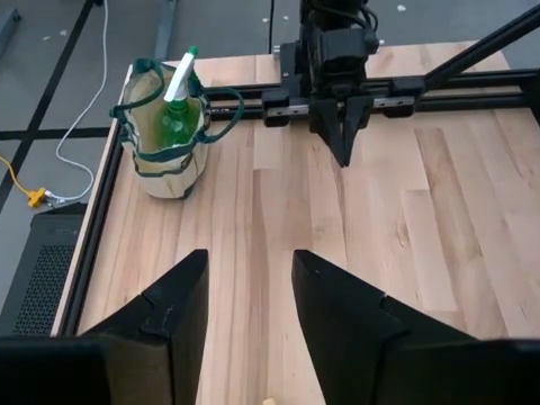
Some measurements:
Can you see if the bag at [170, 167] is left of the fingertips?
Yep.
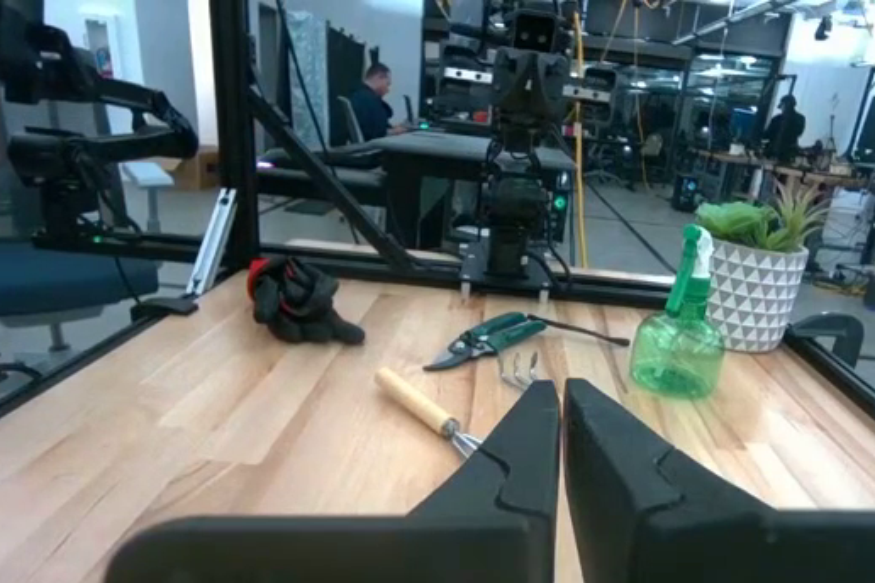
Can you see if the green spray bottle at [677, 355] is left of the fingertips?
Nope.
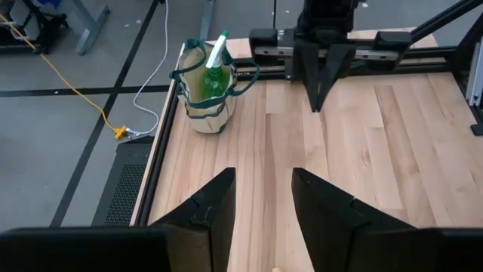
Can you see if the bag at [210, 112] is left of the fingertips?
Yep.
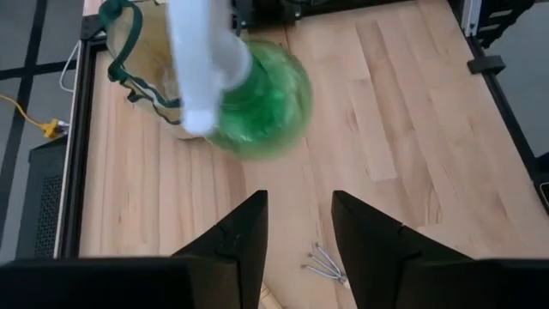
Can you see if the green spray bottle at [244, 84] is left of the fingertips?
Yep.
